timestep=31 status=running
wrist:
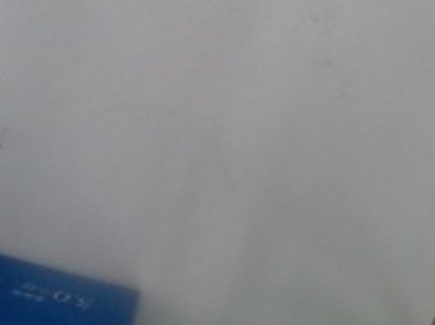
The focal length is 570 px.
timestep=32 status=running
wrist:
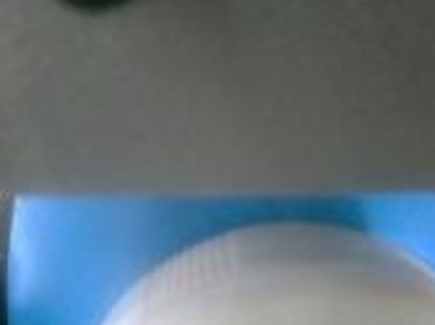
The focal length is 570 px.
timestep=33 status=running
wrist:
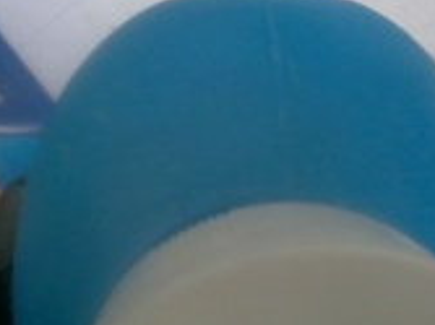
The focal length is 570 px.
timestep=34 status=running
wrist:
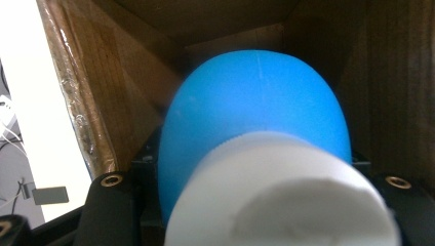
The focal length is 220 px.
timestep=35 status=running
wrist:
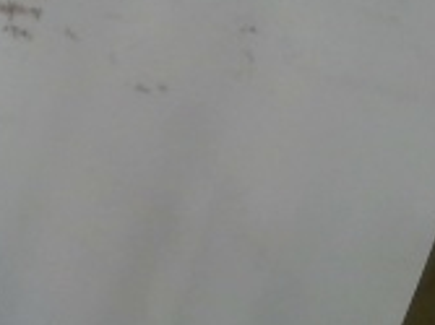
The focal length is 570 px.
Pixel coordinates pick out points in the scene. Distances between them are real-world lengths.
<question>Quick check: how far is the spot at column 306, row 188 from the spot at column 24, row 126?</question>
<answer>14.4 centimetres</answer>
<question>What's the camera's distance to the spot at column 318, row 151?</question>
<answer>28.6 centimetres</answer>
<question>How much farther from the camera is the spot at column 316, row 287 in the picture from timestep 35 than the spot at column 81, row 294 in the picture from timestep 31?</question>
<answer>4.1 centimetres</answer>
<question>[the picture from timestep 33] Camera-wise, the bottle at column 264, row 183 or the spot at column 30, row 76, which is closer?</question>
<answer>The bottle at column 264, row 183</answer>
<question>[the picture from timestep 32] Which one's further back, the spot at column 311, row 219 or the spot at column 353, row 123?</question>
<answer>The spot at column 311, row 219</answer>
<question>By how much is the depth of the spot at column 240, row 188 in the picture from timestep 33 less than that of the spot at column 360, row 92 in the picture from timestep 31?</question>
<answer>17.7 centimetres</answer>
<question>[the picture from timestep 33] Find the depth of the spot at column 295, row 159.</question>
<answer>8.5 centimetres</answer>
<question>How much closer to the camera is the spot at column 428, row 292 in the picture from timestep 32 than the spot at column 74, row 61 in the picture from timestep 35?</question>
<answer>21.5 centimetres</answer>
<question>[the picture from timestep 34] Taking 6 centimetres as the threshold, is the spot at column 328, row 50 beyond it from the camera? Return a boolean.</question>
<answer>True</answer>
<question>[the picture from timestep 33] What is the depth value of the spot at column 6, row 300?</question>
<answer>9.1 centimetres</answer>
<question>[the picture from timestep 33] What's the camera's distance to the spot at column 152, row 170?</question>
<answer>8.5 centimetres</answer>
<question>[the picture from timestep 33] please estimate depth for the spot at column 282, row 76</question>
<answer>9.1 centimetres</answer>
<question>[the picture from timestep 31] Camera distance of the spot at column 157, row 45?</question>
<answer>25.1 centimetres</answer>
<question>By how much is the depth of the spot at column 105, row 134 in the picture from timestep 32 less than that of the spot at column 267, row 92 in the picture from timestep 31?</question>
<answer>20.4 centimetres</answer>
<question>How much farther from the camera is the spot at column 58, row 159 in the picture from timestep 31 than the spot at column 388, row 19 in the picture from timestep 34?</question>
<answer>18.7 centimetres</answer>
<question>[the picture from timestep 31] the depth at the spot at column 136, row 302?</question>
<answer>25.6 centimetres</answer>
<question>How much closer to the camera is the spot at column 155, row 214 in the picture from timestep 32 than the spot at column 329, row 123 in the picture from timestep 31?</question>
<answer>18.5 centimetres</answer>
